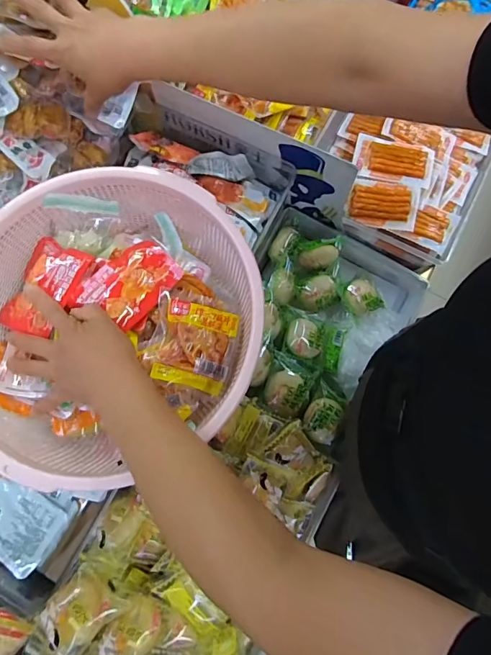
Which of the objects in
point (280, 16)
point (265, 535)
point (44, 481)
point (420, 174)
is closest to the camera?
point (265, 535)

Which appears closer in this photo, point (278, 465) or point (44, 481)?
point (44, 481)

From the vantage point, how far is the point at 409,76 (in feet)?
1.017

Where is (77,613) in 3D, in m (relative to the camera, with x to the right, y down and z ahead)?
(-0.165, 0.281, 0.419)

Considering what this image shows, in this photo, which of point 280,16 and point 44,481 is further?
point 44,481

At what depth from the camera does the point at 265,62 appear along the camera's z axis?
0.348 metres

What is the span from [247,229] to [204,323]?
0.190 metres

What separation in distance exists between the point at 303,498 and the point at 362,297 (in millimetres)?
303

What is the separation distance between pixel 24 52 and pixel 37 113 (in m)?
0.067

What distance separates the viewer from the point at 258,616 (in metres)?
0.247

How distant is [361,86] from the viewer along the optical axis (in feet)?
1.084

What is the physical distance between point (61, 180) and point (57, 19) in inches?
6.30

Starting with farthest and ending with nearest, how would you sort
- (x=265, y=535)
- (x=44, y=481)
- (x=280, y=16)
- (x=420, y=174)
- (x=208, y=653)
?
(x=420, y=174) → (x=208, y=653) → (x=44, y=481) → (x=280, y=16) → (x=265, y=535)

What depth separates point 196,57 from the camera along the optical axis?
1.219 feet

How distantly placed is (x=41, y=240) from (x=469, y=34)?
44.4 cm

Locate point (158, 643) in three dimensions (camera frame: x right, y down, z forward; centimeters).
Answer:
(-8.9, 32.6, 43.9)

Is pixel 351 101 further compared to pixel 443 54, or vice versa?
pixel 351 101

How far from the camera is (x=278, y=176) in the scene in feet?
1.992

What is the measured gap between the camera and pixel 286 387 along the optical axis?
58.0 cm

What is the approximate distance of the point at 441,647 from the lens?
8.30 inches

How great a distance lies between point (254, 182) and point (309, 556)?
0.496m

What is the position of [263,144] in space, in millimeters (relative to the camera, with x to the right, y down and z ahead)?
(23, -240, 557)

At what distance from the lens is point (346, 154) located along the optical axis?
2.279 ft
